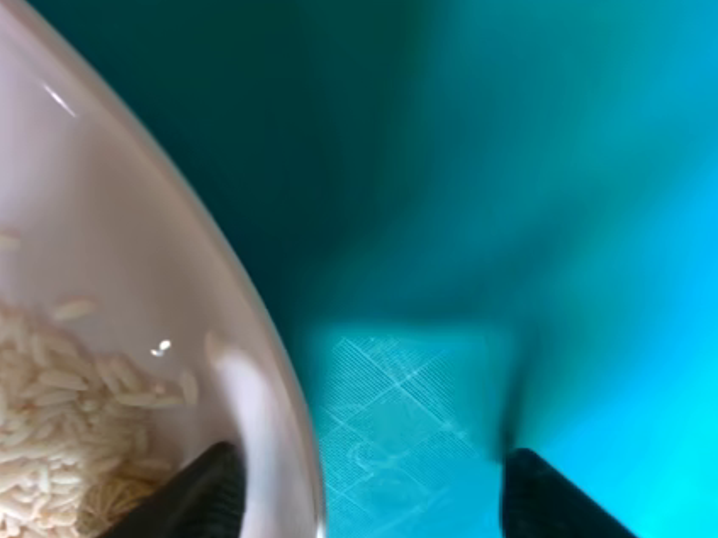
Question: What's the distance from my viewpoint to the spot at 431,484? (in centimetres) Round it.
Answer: Roughly 10 centimetres.

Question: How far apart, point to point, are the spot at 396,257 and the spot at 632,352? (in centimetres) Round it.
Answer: Roughly 4 centimetres.

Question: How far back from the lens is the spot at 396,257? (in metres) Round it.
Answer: Roughly 0.08 metres.

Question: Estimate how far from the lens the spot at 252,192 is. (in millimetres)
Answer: Roughly 76 millimetres.

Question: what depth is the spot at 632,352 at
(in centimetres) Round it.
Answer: Roughly 9 centimetres.

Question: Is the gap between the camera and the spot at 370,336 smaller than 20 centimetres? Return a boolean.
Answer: True

